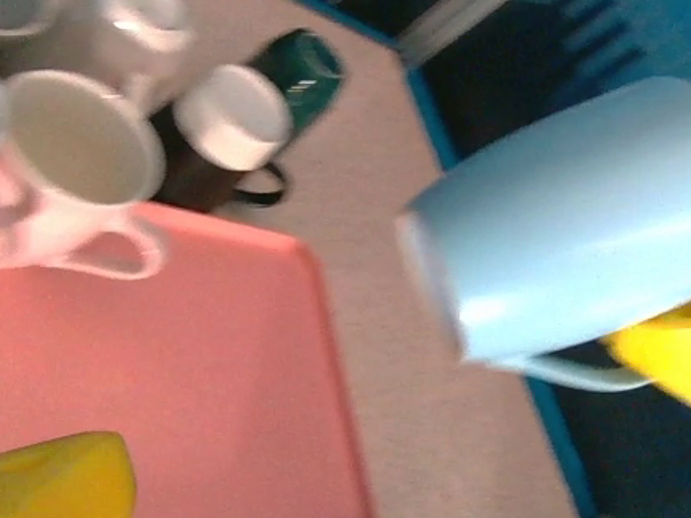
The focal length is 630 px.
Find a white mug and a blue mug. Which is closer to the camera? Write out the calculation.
White mug: pixel (87, 160), depth ≈ 33.9 cm
Blue mug: pixel (622, 208), depth ≈ 19.3 cm
Comparison: 19.3 < 33.9
Closer: blue mug
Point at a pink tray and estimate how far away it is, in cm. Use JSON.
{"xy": [204, 361], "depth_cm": 43.6}
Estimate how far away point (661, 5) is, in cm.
79.1
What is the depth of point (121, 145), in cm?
34.7
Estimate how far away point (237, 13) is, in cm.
66.6
